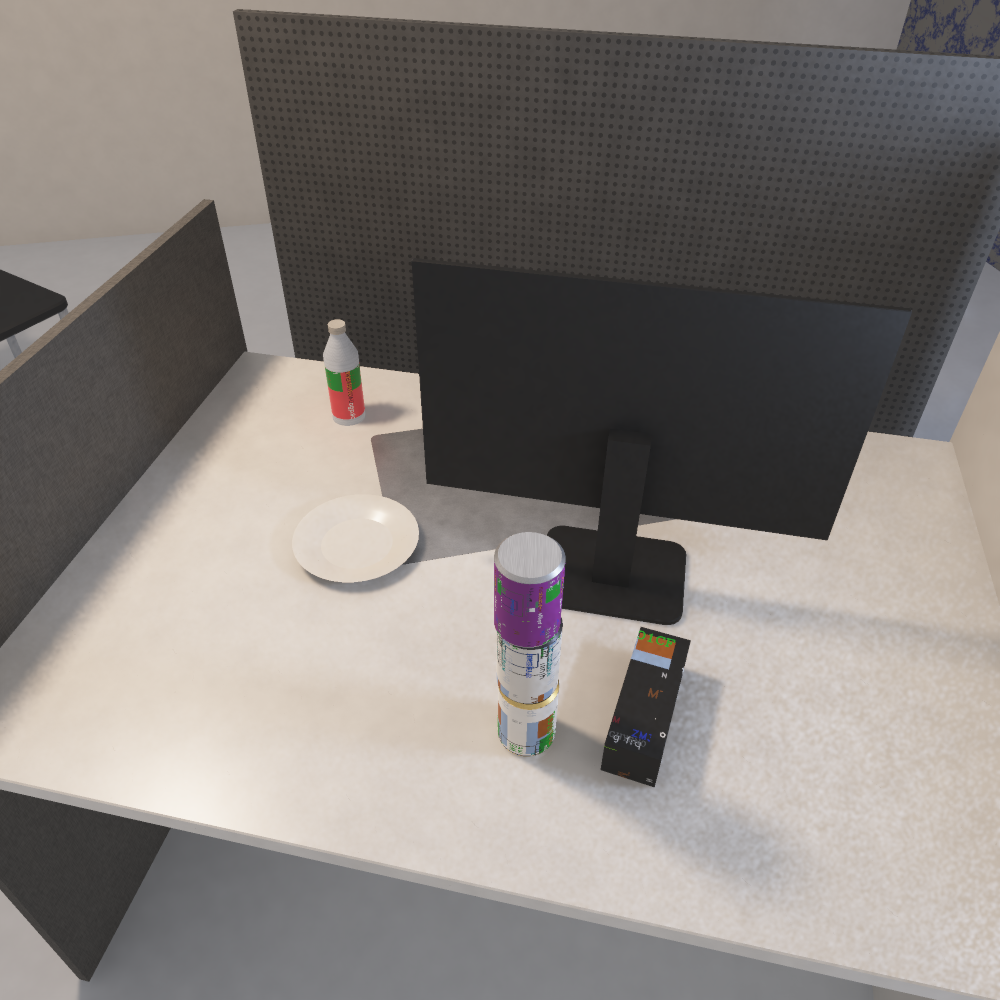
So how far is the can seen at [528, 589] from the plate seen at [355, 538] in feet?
2

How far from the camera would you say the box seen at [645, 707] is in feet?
3

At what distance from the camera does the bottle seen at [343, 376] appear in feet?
5

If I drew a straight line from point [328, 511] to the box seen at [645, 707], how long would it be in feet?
2

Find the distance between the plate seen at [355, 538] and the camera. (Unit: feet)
4

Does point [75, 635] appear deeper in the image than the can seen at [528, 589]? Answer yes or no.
Yes.

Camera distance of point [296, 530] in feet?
4

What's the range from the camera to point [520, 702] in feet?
3

